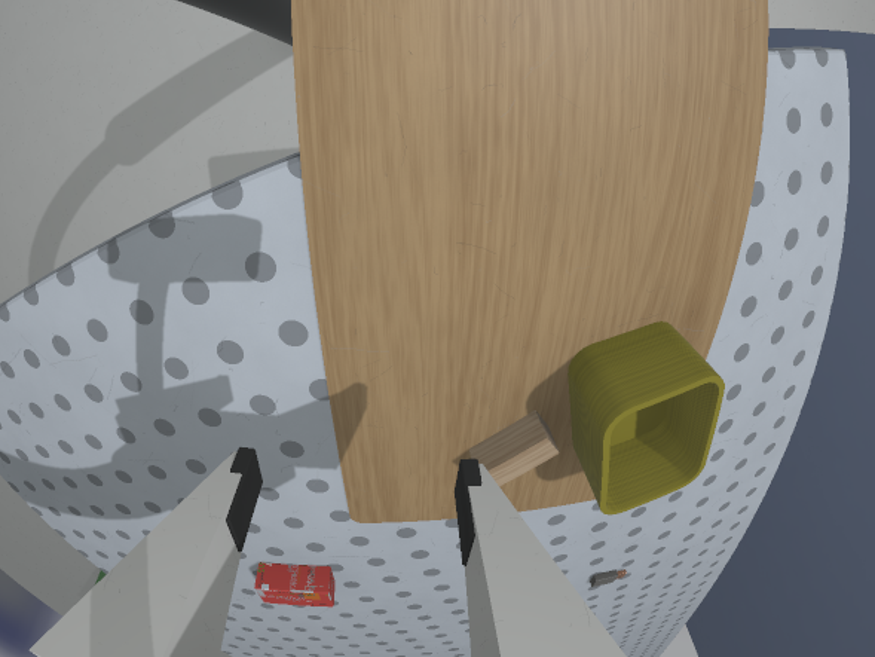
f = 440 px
jaw tip to the USB stick distance: 0.384 m
jaw tip to the box at (296, 584) distance: 0.247 m
jaw tip to the bin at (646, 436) distance: 0.211 m
jaw tip to the block at (516, 448) distance: 0.121 m
